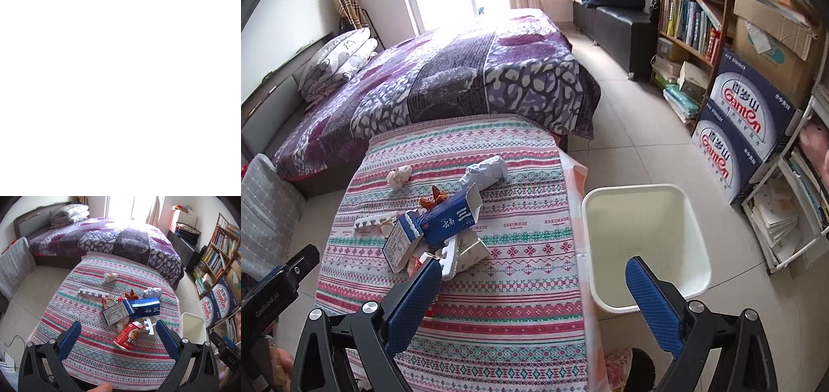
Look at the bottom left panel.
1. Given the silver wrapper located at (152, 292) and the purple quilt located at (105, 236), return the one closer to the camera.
silver wrapper
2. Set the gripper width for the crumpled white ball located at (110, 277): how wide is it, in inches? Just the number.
2.4
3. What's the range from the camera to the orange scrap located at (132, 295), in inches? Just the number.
15.9
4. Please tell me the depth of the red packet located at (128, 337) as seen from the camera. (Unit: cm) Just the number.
26.1
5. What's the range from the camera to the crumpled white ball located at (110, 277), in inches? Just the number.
16.8
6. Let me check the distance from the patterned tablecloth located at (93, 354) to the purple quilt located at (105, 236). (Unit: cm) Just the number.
73.7
